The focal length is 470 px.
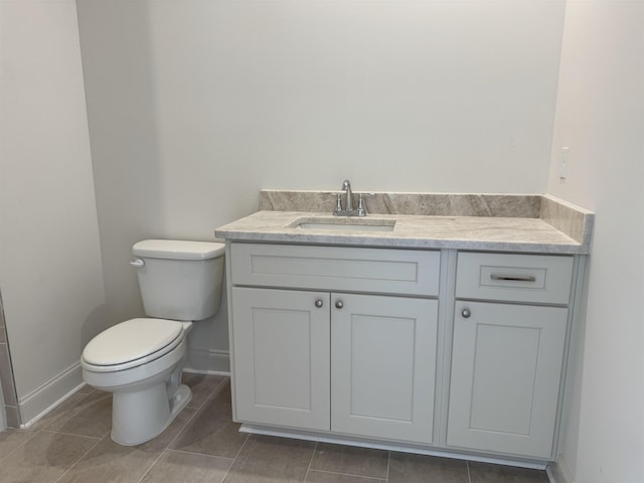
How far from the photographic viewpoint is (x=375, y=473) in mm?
1750

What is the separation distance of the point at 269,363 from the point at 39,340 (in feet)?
3.60

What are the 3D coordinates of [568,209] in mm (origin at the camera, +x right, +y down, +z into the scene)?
(844, -109, 1612)

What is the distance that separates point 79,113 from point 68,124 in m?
0.09

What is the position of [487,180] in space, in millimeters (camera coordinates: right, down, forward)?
(705, -259, 2002)

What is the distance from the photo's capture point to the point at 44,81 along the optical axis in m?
2.05

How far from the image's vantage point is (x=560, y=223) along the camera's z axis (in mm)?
1686

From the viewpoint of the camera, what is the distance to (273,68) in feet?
6.81

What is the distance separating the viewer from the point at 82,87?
225 centimetres

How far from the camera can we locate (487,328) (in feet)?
5.29

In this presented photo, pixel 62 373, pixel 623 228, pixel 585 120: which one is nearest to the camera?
pixel 623 228

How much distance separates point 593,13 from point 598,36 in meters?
0.11

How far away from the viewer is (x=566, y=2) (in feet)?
5.87

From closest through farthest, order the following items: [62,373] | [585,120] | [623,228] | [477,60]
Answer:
[623,228]
[585,120]
[477,60]
[62,373]

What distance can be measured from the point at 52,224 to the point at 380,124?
1545 mm

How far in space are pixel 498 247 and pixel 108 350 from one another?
1.49m

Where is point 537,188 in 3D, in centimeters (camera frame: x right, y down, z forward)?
(90, -22, 197)

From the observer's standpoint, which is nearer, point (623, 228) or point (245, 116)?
point (623, 228)

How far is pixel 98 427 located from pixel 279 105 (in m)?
1.62

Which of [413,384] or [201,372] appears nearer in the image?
[413,384]

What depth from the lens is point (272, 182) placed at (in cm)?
219

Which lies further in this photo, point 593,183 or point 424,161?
point 424,161

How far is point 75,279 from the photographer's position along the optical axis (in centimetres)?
230
